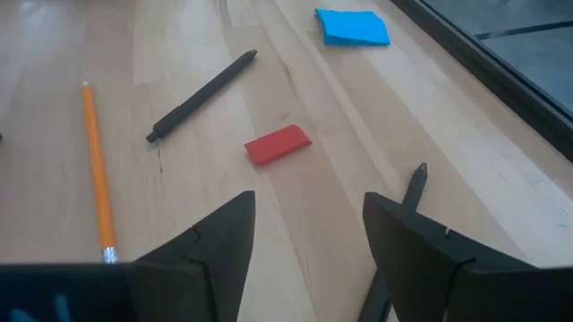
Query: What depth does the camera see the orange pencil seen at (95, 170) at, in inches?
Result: 7.9in
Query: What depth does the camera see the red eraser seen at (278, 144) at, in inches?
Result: 8.7in
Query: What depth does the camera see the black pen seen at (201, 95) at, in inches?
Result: 9.8in
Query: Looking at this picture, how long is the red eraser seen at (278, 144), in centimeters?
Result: 4.9cm
